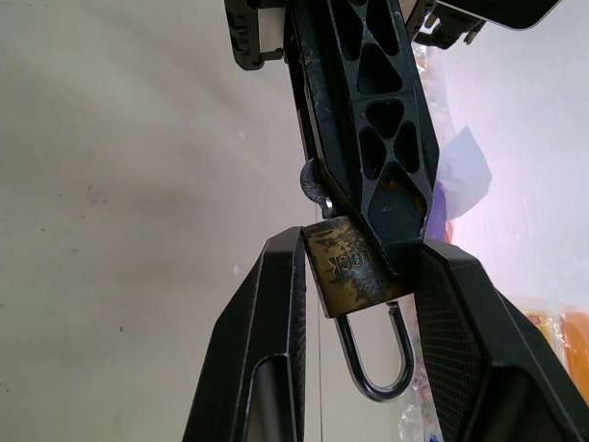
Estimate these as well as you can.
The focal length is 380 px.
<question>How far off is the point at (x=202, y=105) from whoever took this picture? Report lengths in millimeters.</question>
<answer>Roughly 232 mm.</answer>
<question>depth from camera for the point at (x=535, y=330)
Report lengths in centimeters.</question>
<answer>Roughly 6.2 cm.</answer>
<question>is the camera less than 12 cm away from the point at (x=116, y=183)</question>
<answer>No.</answer>
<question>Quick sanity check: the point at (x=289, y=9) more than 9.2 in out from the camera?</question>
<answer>No.</answer>
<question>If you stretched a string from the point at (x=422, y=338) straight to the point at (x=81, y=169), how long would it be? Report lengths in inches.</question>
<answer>Roughly 6.0 in.</answer>
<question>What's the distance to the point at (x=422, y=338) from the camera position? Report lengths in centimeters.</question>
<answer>Roughly 8.6 cm.</answer>
